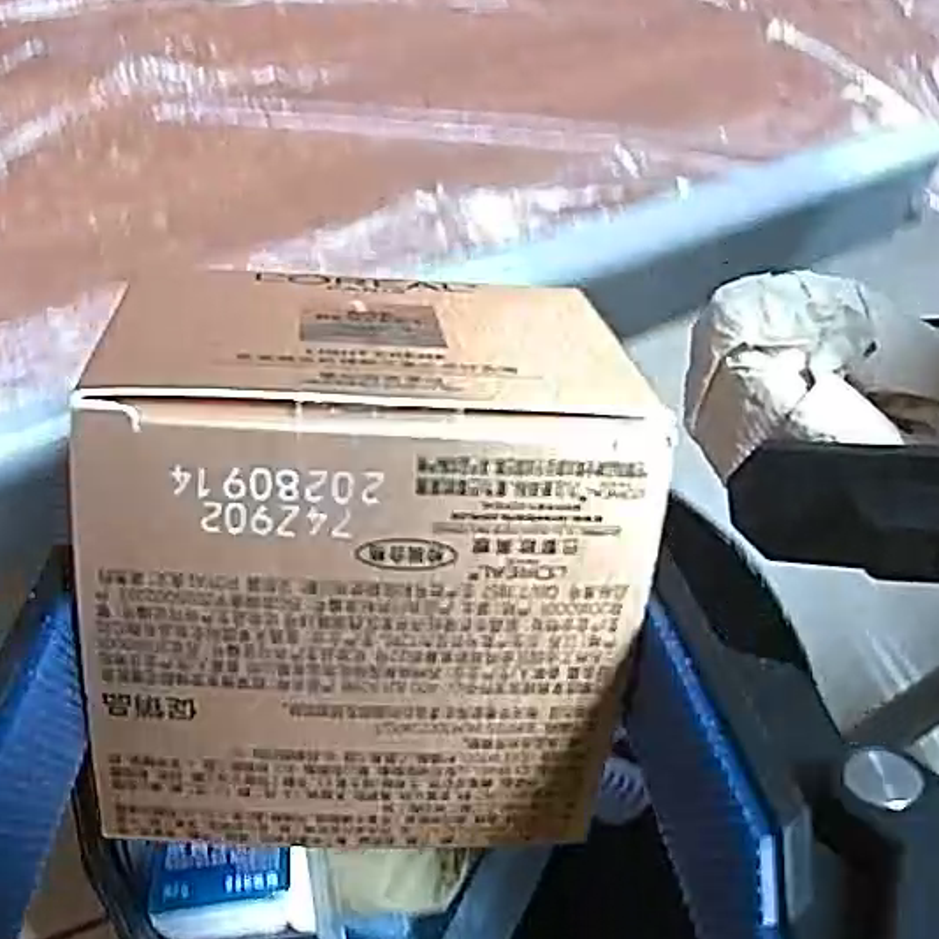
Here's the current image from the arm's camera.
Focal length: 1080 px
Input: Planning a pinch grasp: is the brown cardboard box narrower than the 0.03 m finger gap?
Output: no
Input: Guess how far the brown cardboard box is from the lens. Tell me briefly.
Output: I'd estimate 0.097 m.
